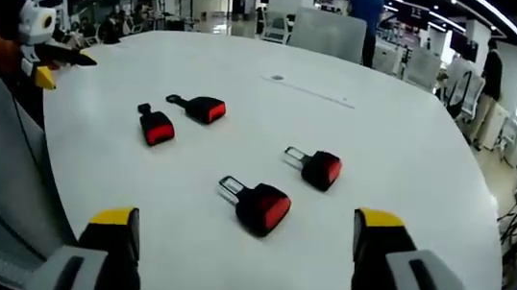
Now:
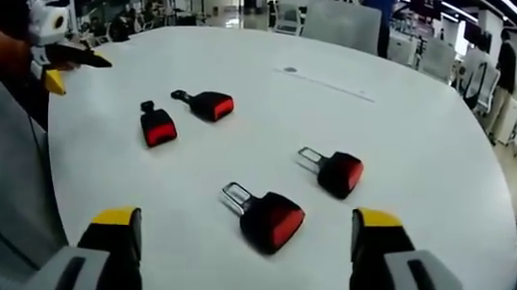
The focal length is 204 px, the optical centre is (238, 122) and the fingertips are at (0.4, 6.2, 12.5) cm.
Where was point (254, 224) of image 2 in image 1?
[248, 211]
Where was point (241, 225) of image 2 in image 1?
[237, 212]
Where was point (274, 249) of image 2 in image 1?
[266, 231]
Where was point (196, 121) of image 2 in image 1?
[191, 123]
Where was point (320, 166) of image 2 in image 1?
[303, 163]
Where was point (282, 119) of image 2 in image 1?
[269, 123]
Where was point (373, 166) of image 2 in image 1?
[354, 166]
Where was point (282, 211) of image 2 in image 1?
[271, 199]
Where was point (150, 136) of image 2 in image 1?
[149, 136]
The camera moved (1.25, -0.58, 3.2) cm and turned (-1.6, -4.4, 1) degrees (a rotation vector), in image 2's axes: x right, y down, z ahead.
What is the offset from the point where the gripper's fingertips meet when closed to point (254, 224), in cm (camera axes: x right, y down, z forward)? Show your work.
In image 1: (248, 211)
Lens distortion: too large to triangulate
Depth ≈ 16.0 cm
Right of the camera ≈ 1.3 cm
Down from the camera ≈ 8.8 cm
From the fingertips = (right, down, depth) − fingertips = (1.3, 8.8, 16.0) − (0.4, 6.2, 12.5) = (0.9, 2.6, 3.5) cm
Between the fingers? no
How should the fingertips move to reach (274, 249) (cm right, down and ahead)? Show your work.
In image 1: (266, 231)
Lens distortion: too large to triangulate
Depth ≈ 14.8 cm
Right of the camera ≈ 3.0 cm
Down from the camera ≈ 10.8 cm
From the fingertips = (right, down, depth) − fingertips = (3.0, 10.8, 14.8) − (0.4, 6.2, 12.5) = (2.6, 4.6, 2.3) cm
Between the fingers? no
